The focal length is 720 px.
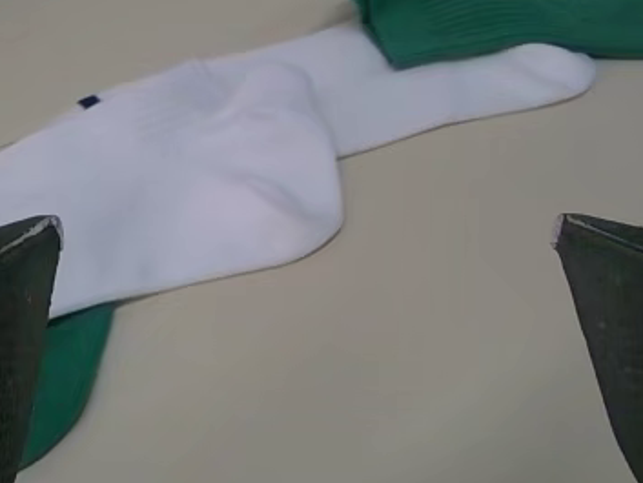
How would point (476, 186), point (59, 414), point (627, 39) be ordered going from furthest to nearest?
point (627, 39), point (476, 186), point (59, 414)

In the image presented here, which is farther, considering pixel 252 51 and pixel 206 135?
pixel 252 51

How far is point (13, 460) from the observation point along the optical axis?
0.265ft

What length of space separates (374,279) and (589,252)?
0.375 feet

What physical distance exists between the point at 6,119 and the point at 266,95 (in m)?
0.10

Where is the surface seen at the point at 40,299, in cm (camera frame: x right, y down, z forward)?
(-3.6, 0.7, 9.1)

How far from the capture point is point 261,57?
0.958 ft

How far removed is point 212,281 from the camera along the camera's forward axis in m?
0.21

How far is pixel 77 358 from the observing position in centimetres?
18.5

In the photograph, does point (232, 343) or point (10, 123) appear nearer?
point (232, 343)

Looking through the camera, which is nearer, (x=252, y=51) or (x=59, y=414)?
(x=59, y=414)

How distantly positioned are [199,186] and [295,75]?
0.07 m

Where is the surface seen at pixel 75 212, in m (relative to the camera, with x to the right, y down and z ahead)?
(-0.077, -0.009, 0.220)

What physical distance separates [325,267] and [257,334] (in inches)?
1.17

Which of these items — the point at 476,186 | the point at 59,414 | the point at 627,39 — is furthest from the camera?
the point at 627,39

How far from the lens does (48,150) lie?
0.794ft

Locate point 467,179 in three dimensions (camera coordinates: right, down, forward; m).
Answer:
(0.046, -0.020, 0.237)

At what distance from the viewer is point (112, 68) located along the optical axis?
297 mm

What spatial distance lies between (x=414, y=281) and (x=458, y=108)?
0.275 ft

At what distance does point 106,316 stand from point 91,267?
0.056ft

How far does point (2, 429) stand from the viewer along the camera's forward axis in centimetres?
7.6

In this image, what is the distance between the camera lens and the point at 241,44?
30.7 centimetres

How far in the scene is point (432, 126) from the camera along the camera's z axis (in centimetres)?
25.6
